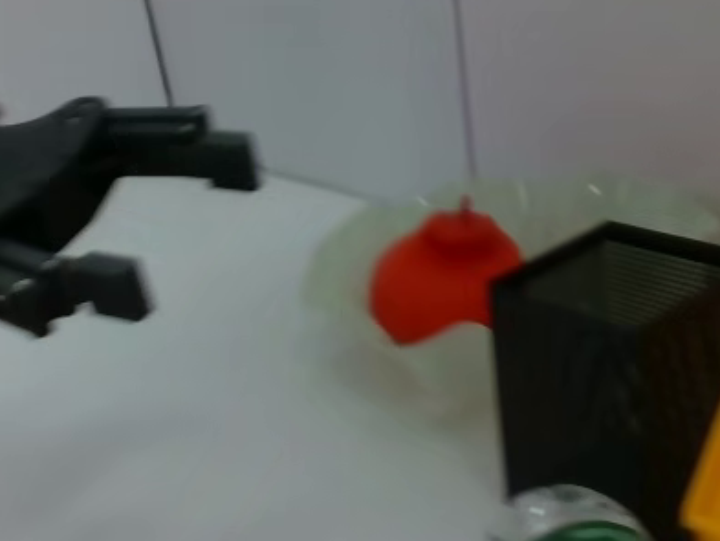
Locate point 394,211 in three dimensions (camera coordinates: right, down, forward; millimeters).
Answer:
(21, -35, 671)

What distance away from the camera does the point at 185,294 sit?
2.422ft

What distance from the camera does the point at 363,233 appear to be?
2.144ft

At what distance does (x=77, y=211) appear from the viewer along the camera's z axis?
41.3cm

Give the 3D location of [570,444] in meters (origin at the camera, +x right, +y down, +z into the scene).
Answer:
(0.079, 0.066, 0.422)

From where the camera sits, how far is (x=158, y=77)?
102.9 centimetres

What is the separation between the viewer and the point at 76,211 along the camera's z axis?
41.3 cm

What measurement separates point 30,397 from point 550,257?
1.099ft

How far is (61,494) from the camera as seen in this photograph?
0.533 meters

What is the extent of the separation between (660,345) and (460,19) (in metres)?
0.375

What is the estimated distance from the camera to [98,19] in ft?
3.214

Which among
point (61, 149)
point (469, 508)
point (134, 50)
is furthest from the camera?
point (134, 50)

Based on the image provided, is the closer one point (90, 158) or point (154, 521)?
point (90, 158)

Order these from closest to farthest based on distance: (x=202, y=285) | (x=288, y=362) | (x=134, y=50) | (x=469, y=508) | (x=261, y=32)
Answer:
1. (x=469, y=508)
2. (x=288, y=362)
3. (x=202, y=285)
4. (x=261, y=32)
5. (x=134, y=50)

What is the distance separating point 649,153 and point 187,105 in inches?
20.05

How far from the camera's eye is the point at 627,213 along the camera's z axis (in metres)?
0.638

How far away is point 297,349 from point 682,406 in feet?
0.917

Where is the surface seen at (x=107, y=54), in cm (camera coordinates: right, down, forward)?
(-22.7, -19.4, 99.2)

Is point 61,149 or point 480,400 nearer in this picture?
point 61,149

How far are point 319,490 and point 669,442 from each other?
16.8cm

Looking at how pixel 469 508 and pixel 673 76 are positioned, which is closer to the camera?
pixel 469 508

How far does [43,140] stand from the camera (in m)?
0.412

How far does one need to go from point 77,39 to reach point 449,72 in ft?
1.295
